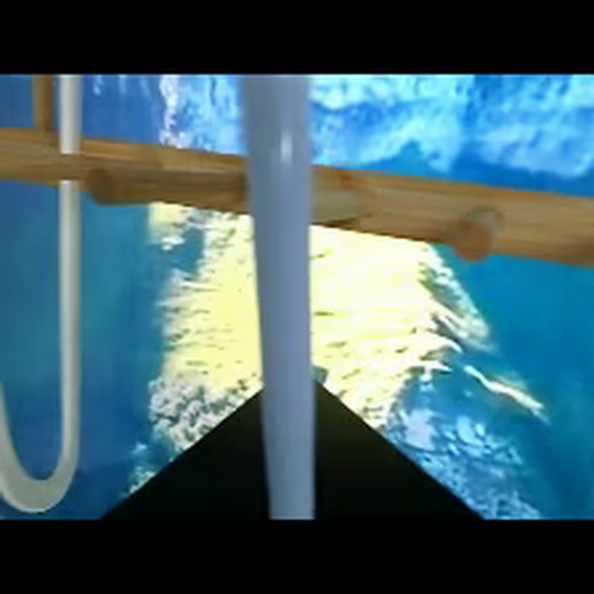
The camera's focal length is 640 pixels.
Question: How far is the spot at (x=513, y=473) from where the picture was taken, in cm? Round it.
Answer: Close to 22 centimeters.

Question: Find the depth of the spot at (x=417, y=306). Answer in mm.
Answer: Close to 225 millimeters.

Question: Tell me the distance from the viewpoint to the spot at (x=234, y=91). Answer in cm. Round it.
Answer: I'd estimate 24 centimeters.

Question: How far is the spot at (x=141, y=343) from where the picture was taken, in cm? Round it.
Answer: 27 centimeters, roughly.

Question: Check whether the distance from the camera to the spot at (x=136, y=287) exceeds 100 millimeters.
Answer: Yep

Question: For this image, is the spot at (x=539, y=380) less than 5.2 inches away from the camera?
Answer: Nope

